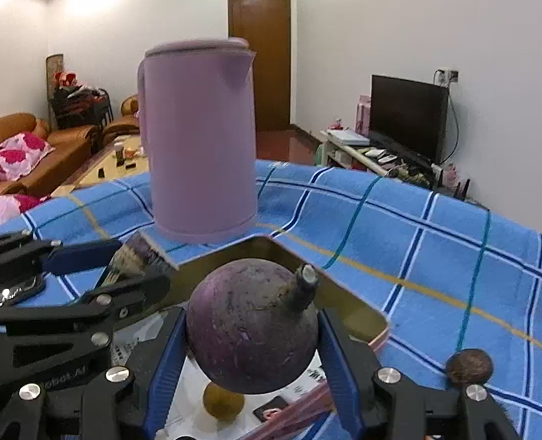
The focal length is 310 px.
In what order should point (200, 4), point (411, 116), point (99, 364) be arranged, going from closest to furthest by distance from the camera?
point (99, 364) → point (411, 116) → point (200, 4)

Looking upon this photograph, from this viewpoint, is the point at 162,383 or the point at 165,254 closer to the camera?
the point at 162,383

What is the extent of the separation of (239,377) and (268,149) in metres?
3.486

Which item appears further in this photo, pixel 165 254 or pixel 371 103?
pixel 371 103

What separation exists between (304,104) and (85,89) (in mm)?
2810

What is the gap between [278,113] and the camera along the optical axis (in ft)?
14.055

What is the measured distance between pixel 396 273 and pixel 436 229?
0.246ft

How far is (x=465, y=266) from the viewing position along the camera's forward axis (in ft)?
0.916

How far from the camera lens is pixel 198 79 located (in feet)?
0.910

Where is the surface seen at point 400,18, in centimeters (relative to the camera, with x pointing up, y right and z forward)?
(143.8, 94.0, 172.0)

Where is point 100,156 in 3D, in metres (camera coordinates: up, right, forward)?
(0.445, -1.146, 1.841)

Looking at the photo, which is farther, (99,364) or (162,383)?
(99,364)

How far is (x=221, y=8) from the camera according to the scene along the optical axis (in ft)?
11.349

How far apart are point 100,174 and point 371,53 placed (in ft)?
7.215

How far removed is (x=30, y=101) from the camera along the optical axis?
2.879 m

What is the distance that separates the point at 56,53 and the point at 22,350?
484.8cm

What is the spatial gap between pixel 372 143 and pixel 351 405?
2.258 m

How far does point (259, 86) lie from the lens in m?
4.058

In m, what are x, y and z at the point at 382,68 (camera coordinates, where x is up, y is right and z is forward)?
(1.171, 0.873, 2.072)

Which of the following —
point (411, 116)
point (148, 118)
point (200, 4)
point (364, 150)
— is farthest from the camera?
point (200, 4)

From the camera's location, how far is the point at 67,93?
10.069 ft

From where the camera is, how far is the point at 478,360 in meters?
0.176

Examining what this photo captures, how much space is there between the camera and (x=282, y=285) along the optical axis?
10.2cm
